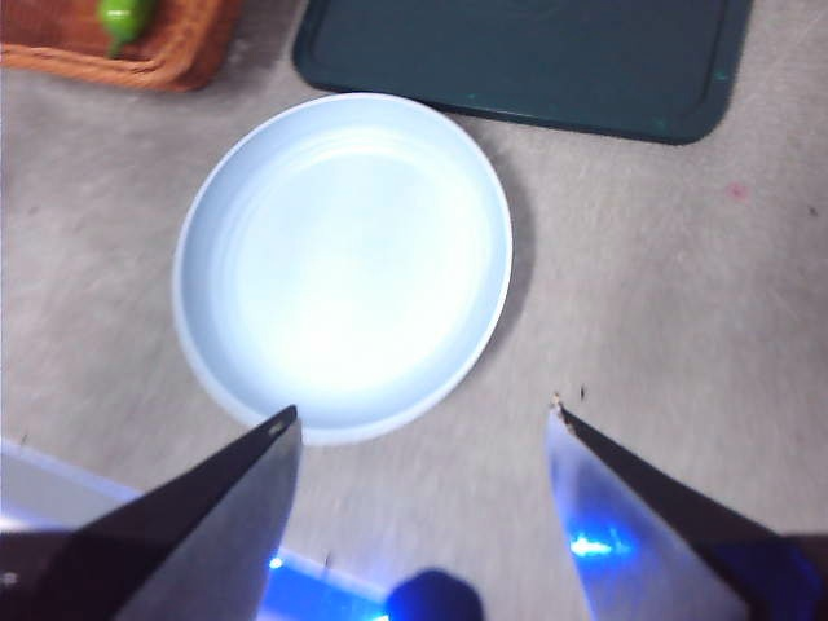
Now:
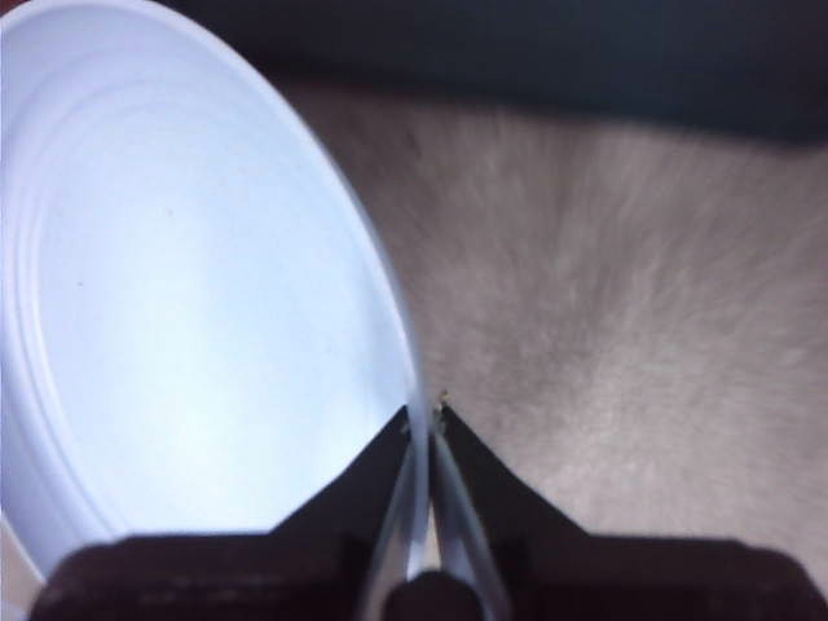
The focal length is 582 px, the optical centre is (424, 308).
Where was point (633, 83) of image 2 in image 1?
[583, 106]
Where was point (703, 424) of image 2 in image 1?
[627, 301]
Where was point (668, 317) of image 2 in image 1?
[605, 237]
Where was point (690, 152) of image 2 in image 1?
[615, 144]
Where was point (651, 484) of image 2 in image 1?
[596, 341]
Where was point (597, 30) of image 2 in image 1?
[563, 78]
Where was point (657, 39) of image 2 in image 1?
[596, 84]
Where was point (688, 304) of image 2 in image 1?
[617, 229]
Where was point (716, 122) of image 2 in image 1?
[629, 126]
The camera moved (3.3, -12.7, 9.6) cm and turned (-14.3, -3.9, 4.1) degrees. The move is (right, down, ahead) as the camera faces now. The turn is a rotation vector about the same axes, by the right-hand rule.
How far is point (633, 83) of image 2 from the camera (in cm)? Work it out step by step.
Match in image 1: (583, 106)
Lens distortion: small
Without the rotation = (583, 106) rotated by (14.3, 3.9, -4.1) degrees = (629, -98)
Disparity in y = -98 - 83 = -181 px
Pixels from centre = -98 - 308 = -406 px
Depth = (focal length × move down - pixels from centre × move ahead) / disparity = (582 × (-12.7) - (-406) × 9.6) / (-181) = (-7391.4 - (-3897.6)) / (-181) = -3493.8 / (-181) = 19.3 cm
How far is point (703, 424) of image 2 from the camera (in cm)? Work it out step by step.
Match in image 1: (627, 301)
Lens distortion: small
Without the rotation = (627, 301) rotated by (14.3, 3.9, -4.1) degrees = (675, 133)
Disparity in y = 133 - 424 = -291 px
Pixels from centre = 133 - 308 = -175 px
Depth = (focal length × move down - pixels from centre × move ahead) / disparity = (582 × (-12.7) - (-175) × 9.6) / (-291) = (-7391.4 - (-1680)) / (-291) = -5711.4 / (-291) = 19.6 cm
